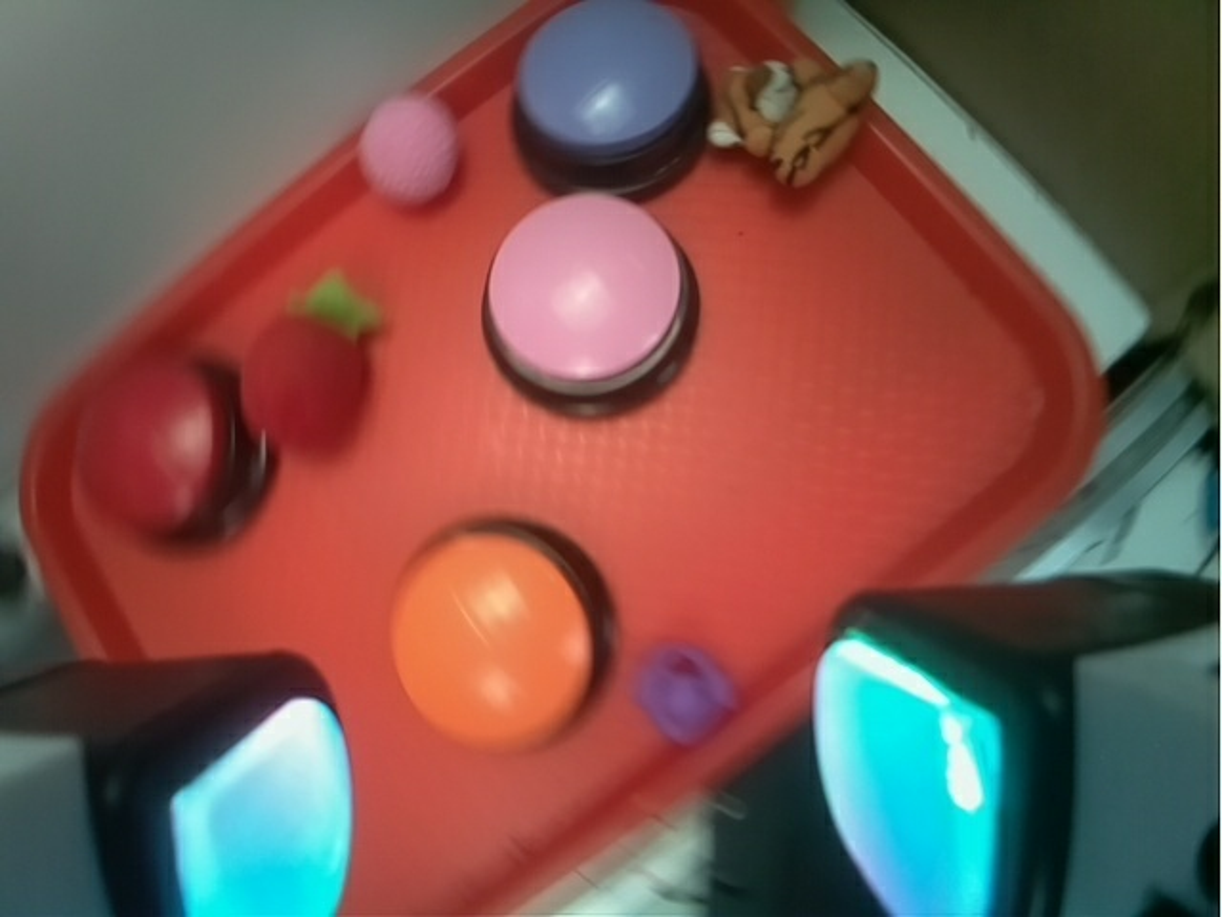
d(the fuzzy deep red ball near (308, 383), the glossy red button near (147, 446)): 3.0 in.
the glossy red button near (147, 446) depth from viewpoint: 9.8 in.
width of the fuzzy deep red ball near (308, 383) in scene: 1.8 in.
